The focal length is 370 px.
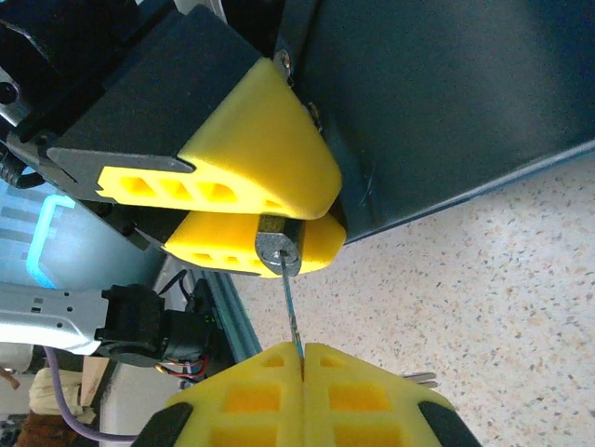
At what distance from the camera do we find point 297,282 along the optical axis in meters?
0.38

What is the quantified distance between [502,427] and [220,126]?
0.22 m

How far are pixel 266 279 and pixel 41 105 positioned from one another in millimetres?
348

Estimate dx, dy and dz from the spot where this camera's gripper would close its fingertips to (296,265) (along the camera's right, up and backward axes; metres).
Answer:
(-0.002, 0.023, -0.019)

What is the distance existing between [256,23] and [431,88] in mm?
102

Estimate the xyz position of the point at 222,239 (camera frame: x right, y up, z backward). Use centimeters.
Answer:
(-2.7, -0.4, -12.8)

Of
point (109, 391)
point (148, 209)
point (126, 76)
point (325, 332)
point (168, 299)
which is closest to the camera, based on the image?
point (126, 76)

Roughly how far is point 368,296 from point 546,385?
0.14 meters

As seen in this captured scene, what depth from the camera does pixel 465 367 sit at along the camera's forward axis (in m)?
0.22

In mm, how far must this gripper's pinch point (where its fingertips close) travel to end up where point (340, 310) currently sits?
235

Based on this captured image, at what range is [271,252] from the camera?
0.11m

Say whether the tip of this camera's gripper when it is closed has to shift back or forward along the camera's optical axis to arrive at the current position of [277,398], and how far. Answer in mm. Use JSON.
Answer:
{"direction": "back", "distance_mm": 25}

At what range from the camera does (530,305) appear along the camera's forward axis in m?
0.20

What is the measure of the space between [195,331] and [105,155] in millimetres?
427

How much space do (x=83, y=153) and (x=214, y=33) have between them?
0.152 ft

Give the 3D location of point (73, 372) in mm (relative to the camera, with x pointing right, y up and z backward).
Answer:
(-1782, -1153, -2852)

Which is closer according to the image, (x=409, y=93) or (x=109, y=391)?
(x=409, y=93)

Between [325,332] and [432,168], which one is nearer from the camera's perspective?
[432,168]

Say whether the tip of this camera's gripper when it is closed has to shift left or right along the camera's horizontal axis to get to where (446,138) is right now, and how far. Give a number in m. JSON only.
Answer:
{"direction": "right", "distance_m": 0.030}

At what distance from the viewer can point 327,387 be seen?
6.8cm

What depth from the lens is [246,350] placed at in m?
0.43

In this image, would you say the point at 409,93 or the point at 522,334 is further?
the point at 522,334

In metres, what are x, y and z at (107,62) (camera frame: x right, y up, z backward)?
(-0.058, 0.050, -0.109)

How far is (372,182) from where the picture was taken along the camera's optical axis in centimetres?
10.4

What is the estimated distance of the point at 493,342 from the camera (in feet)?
0.70

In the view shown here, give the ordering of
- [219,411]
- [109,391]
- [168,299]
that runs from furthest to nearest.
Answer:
1. [109,391]
2. [168,299]
3. [219,411]

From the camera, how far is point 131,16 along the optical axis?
0.360ft
